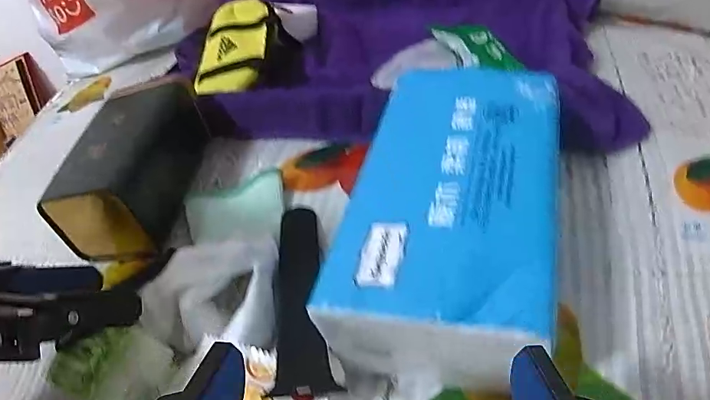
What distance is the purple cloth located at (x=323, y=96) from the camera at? Approx. 29.4 cm.
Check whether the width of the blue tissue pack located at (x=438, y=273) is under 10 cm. Yes.
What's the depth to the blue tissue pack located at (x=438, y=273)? Approx. 16.2 cm.
